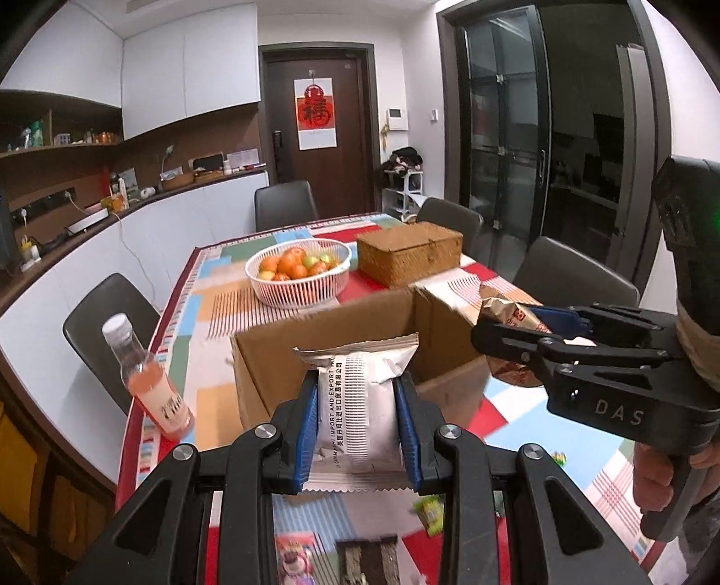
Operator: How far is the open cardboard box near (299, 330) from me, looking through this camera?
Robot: 309 millimetres
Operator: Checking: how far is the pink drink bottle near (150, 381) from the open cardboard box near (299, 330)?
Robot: 209 millimetres
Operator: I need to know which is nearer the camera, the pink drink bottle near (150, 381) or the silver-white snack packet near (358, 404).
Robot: the silver-white snack packet
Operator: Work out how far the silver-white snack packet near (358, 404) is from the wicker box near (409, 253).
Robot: 561 millimetres
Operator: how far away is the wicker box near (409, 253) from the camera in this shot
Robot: 633 millimetres
